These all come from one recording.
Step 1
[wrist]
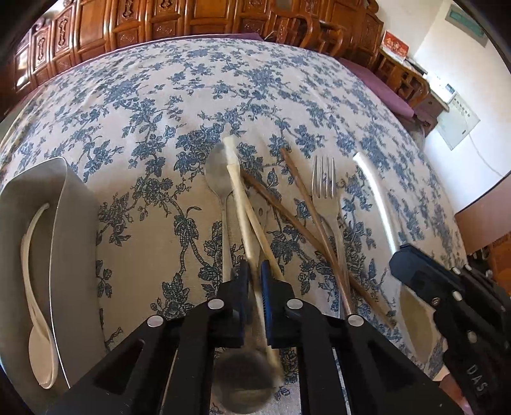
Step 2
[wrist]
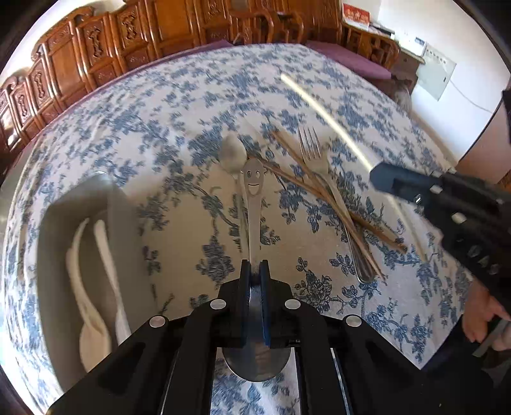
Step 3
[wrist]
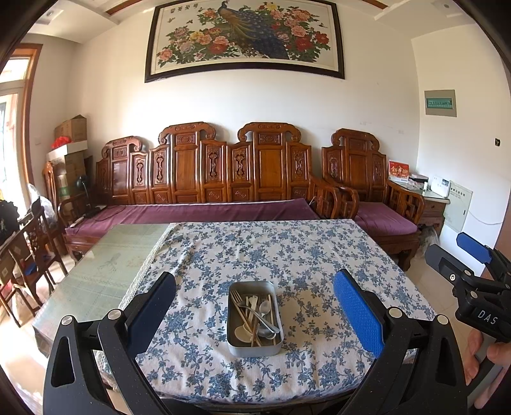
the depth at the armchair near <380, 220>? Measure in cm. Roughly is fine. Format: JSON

{"result_cm": 119}

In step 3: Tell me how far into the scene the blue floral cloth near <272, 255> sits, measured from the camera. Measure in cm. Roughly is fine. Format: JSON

{"result_cm": 73}

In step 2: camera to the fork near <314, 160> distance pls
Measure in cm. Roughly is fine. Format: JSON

{"result_cm": 21}

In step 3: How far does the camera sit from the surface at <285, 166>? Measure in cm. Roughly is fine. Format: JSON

{"result_cm": 157}

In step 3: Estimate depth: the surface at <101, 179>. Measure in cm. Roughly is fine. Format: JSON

{"result_cm": 152}

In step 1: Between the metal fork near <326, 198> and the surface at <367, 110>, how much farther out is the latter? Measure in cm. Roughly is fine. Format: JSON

{"result_cm": 12}

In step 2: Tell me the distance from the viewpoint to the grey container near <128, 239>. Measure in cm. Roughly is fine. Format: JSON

{"result_cm": 14}

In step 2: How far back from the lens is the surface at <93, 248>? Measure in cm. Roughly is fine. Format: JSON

{"result_cm": 16}

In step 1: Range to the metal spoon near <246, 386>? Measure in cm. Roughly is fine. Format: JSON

{"result_cm": 10}

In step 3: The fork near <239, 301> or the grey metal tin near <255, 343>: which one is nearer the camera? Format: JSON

{"result": "grey metal tin"}

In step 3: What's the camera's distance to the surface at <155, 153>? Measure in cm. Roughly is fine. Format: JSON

{"result_cm": 152}

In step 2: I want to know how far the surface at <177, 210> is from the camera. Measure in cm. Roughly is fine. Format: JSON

{"result_cm": 18}

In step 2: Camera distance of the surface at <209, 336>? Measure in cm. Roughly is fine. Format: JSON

{"result_cm": 6}

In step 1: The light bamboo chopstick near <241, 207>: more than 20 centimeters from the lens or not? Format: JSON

{"result": false}

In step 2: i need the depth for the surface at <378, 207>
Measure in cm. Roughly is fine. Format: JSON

{"result_cm": 18}

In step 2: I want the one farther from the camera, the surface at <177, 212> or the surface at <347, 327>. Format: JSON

{"result": "surface at <177, 212>"}

